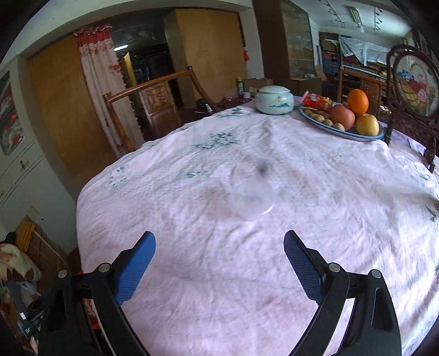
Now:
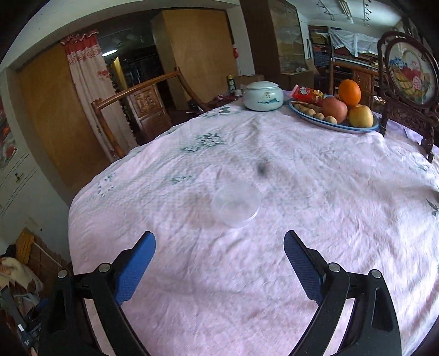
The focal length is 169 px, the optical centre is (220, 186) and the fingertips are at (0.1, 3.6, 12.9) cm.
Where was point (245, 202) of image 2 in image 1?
[260, 198]
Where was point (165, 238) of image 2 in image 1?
[181, 228]
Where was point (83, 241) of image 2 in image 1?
[93, 229]
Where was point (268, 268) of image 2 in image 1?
[281, 259]
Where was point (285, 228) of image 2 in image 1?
[297, 223]
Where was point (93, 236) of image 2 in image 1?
[104, 224]
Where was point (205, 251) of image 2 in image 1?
[221, 241]
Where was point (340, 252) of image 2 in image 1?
[346, 248]
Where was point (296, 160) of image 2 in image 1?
[306, 162]
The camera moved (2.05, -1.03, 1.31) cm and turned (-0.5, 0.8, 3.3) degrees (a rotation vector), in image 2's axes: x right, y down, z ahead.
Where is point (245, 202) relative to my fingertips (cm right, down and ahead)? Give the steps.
In image 1: (260, 198)
Lens distortion: small
Without the rotation = (260, 198) rotated by (0.5, -0.8, -3.3) degrees = (258, 194)
Shift in x = 258 - 245 = 13 px
Pixels from centre = 258 - 220 = 38 px
Depth = (focal length × move right - pixels from centre × move ahead) / shift = (169 × 2.05 - 38 × 1.31) / 13 = (346.45 - 49.78) / 13 = 296.67 / 13 = 22.8 cm
Right of the camera = (x - centre x) × depth / focal length = (245 - 220) × 22.8 / 169 = 3.4 cm
Down from the camera = (y - centre y) × depth / focal length = (202 - 186) × 22.8 / 169 = 2.2 cm
Offset = (right, down, depth) - fingertips = (3.4, 2.2, 22.8) - (0.1, 3.6, 12.9) = (3.3, -1.4, 9.9) cm
If I closed now, would that point be between the fingertips? no
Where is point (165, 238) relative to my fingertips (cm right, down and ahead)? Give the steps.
In image 1: (181, 228)
Lens distortion: too large to triangulate
Depth ≈ 21.1 cm
Right of the camera ≈ -7.4 cm
Down from the camera ≈ 6.9 cm
Offset = (right, down, depth) - fingertips = (-7.4, 6.9, 21.1) - (0.1, 3.6, 12.9) = (-7.5, 3.3, 8.2) cm
If I closed now, would that point be between the fingertips? no
